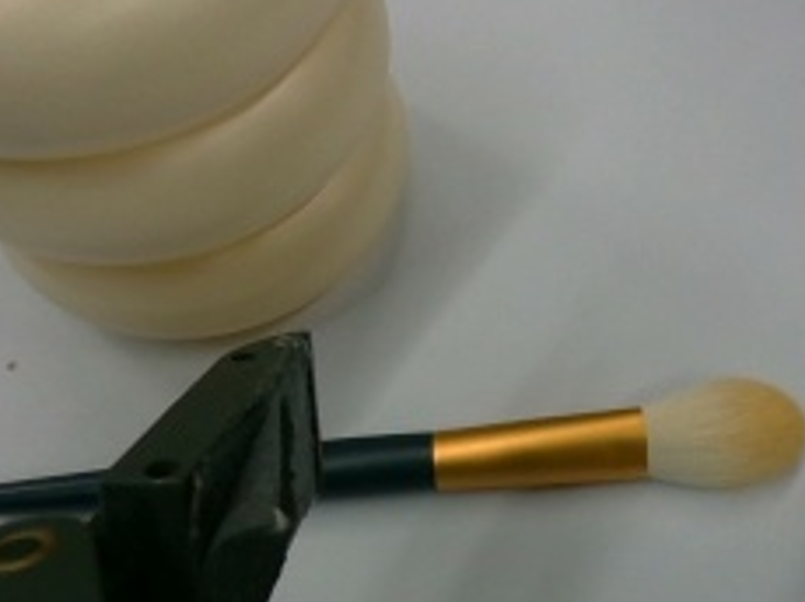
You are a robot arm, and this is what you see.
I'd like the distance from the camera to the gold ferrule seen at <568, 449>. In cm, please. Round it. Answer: ~16 cm
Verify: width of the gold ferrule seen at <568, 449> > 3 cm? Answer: no
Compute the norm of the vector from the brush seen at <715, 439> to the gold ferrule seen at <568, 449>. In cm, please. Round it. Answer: ~3 cm
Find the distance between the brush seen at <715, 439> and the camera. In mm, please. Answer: ~154 mm
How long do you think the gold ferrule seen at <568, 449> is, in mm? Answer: ~45 mm
